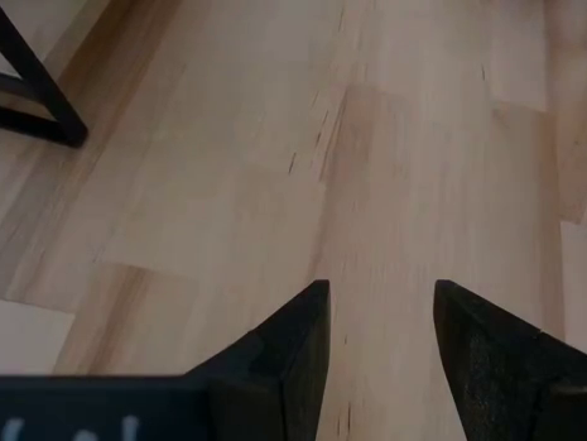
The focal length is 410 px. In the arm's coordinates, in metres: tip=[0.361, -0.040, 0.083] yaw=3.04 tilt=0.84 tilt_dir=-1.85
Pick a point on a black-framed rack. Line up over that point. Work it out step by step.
Black-framed rack: at (35, 87)
Spot straight below the gripper: (336, 360)
Error right in the image ≈ -0.132 m
Error up in the image ≈ 0.092 m
Image right, in the arm's axes = (cos(yaw), sin(yaw)) = (cos(3.04), sin(3.04)) = (-0.995, 0.101)
Image up, in the arm's axes = (-sin(yaw), cos(yaw)) = (-0.101, -0.995)
Move = error right × image right + error up × image up = -0.132 × (-0.995, 0.101) + 0.092 × (-0.101, -0.995) = (0.122, -0.105) m
Goal = tip + move = (0.361, -0.040) + (0.122, -0.105) = (0.483, -0.145) m
Length of the move = √(0.122² + (-0.105)²) = 0.161 m
Lined up already (within 0.02 m)? 0.161 ≥ 0.02, so no
